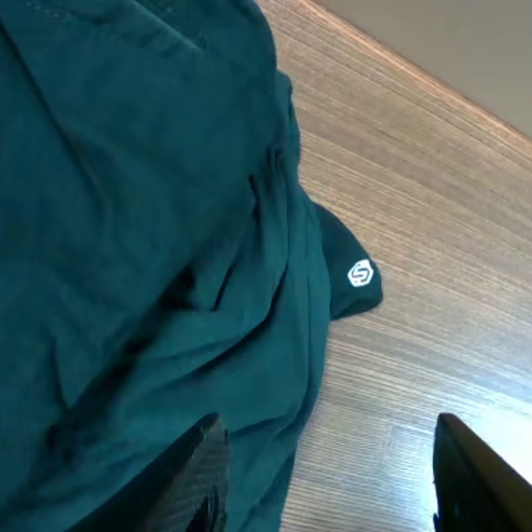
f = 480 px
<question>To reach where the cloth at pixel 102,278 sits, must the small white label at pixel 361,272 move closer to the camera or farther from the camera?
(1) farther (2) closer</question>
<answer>2</answer>
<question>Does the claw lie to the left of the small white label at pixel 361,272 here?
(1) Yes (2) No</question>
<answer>1</answer>
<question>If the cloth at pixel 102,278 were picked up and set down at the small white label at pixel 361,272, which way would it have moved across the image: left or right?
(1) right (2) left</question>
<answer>1</answer>
